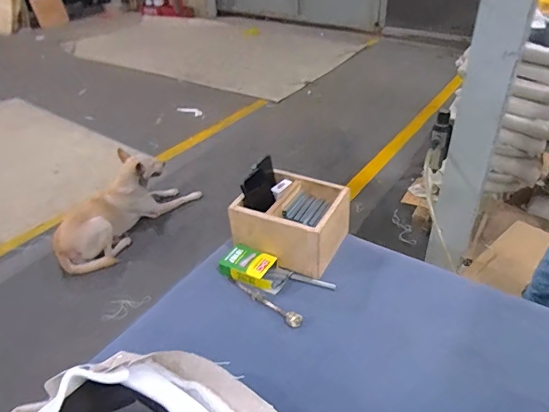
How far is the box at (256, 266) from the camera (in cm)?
92.5
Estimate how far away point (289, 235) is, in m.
0.928
